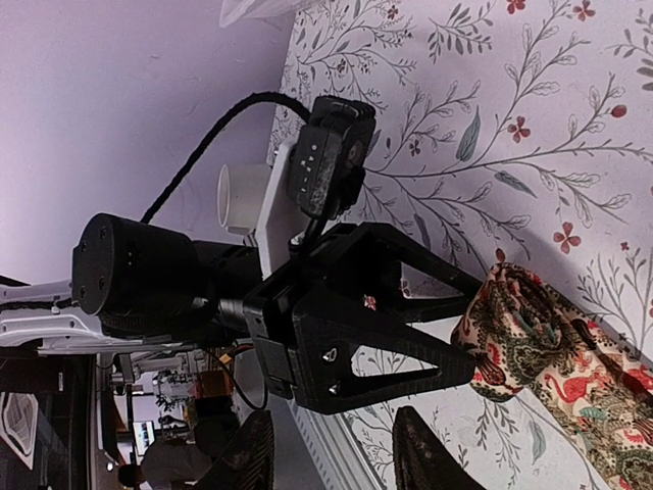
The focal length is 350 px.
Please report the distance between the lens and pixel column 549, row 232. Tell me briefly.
About 14.7 cm from the camera.
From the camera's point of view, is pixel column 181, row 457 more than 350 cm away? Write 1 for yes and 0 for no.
0
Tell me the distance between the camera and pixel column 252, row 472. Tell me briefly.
Roughly 6.7 cm from the viewpoint.
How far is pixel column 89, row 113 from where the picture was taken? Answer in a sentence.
It's about 45.1 cm away.
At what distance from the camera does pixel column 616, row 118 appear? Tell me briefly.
Maybe 11.0 cm.
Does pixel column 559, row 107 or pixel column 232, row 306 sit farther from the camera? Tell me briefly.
Looks like pixel column 232, row 306.
